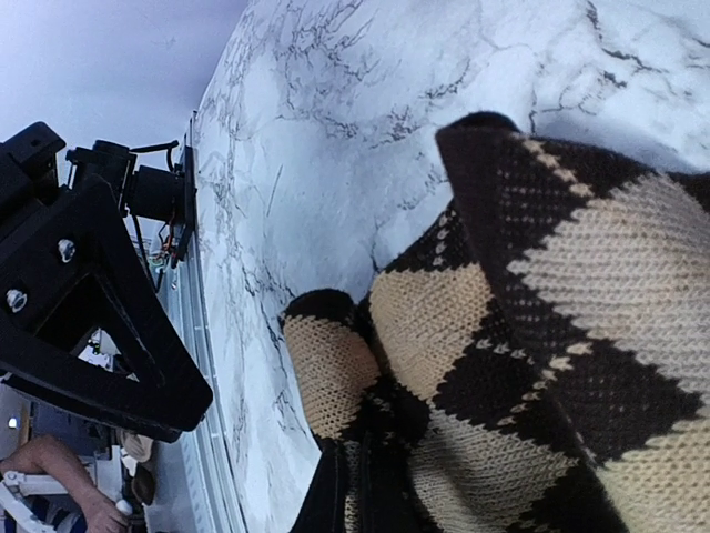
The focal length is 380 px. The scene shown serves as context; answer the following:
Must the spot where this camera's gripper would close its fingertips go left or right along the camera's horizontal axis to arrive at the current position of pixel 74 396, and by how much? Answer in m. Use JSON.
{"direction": "left", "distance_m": 0.073}

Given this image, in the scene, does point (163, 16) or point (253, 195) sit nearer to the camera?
point (253, 195)

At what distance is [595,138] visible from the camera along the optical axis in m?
0.067

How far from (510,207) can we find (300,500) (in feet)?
0.446

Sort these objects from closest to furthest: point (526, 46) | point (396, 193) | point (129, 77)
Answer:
point (526, 46), point (396, 193), point (129, 77)

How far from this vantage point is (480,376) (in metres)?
0.071

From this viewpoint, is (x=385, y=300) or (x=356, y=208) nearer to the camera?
(x=385, y=300)

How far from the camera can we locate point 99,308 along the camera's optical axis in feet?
0.459

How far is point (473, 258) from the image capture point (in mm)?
76

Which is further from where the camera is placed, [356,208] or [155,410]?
[356,208]

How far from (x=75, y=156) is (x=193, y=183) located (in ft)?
0.469

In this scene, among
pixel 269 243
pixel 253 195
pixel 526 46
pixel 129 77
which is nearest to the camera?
pixel 526 46

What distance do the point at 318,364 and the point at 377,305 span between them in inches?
0.83

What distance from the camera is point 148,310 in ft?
0.337

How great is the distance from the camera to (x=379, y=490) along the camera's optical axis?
2.71 inches

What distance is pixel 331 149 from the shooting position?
6.21 inches

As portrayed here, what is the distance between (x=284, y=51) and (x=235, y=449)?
10.21 inches

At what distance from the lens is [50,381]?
7.5cm

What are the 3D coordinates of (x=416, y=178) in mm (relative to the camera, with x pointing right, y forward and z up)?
(21, 112, 26)

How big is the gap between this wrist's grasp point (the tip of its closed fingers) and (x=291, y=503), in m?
0.069

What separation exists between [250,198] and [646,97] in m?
0.213

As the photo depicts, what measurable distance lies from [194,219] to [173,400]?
307 mm

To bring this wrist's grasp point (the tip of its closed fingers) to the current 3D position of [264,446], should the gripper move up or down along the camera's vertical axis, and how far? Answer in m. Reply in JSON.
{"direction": "down", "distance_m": 0.034}

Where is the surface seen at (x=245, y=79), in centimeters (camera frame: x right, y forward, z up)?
(-9.2, 31.6, 17.0)

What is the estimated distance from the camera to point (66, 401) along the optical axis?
0.112 metres

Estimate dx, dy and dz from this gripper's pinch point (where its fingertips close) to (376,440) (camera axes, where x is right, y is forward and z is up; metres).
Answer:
(0.006, -0.005, 0.008)

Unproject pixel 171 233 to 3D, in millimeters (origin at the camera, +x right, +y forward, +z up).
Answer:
(-208, 422, 36)
